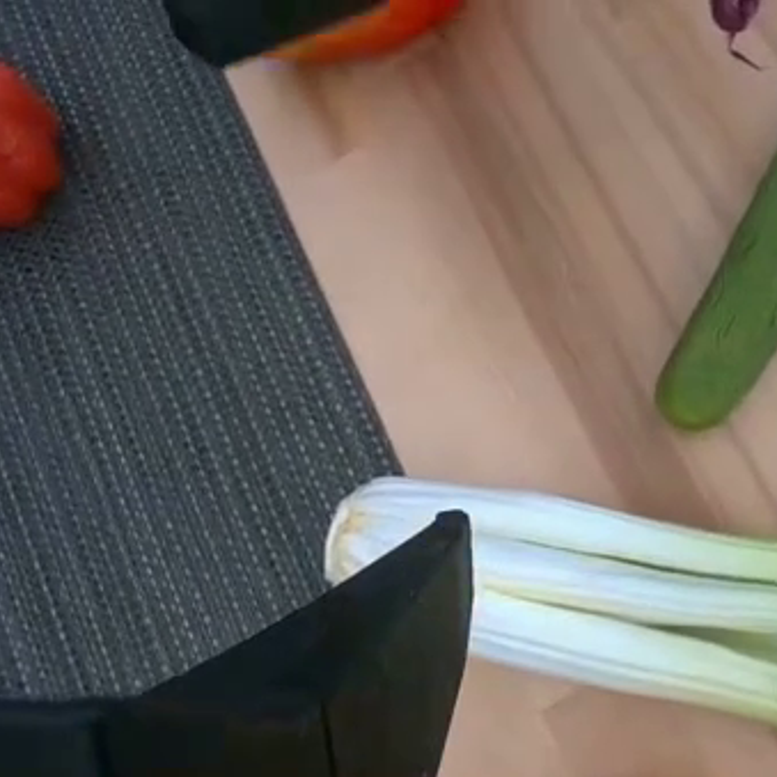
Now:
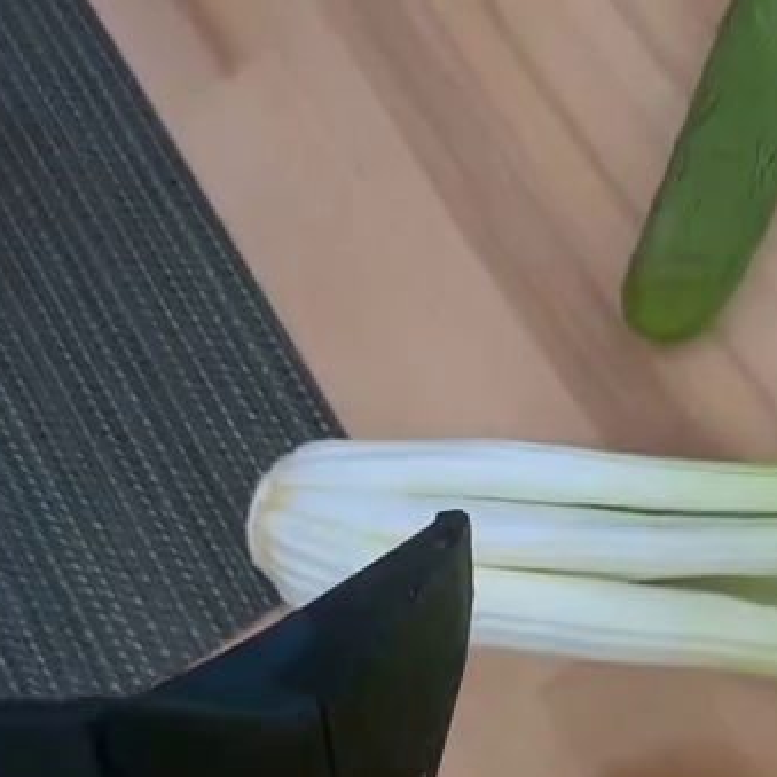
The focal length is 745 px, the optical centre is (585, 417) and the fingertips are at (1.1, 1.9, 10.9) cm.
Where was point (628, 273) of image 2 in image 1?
[664, 371]
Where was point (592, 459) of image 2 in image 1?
[617, 519]
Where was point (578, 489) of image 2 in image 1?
[604, 542]
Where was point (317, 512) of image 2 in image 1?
[388, 537]
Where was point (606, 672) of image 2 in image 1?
[603, 700]
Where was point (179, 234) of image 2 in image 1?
[277, 282]
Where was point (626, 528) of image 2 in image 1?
[641, 579]
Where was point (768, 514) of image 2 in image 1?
[759, 581]
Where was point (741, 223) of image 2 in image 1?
[759, 344]
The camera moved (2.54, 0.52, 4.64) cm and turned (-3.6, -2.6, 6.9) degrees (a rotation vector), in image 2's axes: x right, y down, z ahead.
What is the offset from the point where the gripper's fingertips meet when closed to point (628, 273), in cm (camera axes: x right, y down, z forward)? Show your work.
Match in image 1: (664, 371)
Lens distortion: small
Without the rotation = (664, 371) rotated by (3.6, 2.6, -6.9) degrees = (690, 312)
Parallax in x = 690 − 628 = 62 px
Pixels from centre = 690 − 585 = 105 px
Depth = (focal length × move right − pixels from centre × move ahead) ÷ parallax = (745 × 2.54 − 105 × 4.64) ÷ 62 = (1892.3 − 487.2) ÷ 62 = 1405.1 ÷ 62 = 22.7 cm
Right of the camera = (x − centre x) × depth ÷ focal length = (628 − 585) × 22.7 ÷ 745 = 1.3 cm
Down from the camera = (y − centre y) × depth ÷ focal length = (273 − 417) × 22.7 ÷ 745 = -4.4 cm
From the fingertips = (right, down, depth) − fingertips = (1.3, -4.4, 22.7) − (1.1, 1.9, 10.9) = (0.2, -6.3, 11.8) cm
Between the fingers? no
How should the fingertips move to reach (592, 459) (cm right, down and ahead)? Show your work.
Match in image 1: (617, 519)
Lens distortion: small
Without the rotation = (617, 519) rotated by (3.6, 2.6, -6.9) degrees = (660, 465)
Parallax in x = 660 − 592 = 68 px
Pixels from centre = 660 − 585 = 75 px
Depth = (focal length × move right − pixels from centre × move ahead) ÷ parallax = (745 × 2.54 − 75 × 4.64) ÷ 68 = (1892.3 − 348) ÷ 68 = 1544.3 ÷ 68 = 22.7 cm
Right of the camera = (x − centre x) × depth ÷ focal length = (592 − 585) × 22.7 ÷ 745 = 0.2 cm
Down from the camera = (y − centre y) × depth ÷ focal length = (459 − 417) × 22.7 ÷ 745 = 1.3 cm
From the fingertips = (right, down, depth) − fingertips = (0.2, 1.3, 22.7) − (1.1, 1.9, 10.9) = (-0.9, -0.6, 11.8) cm
Between the fingers? no
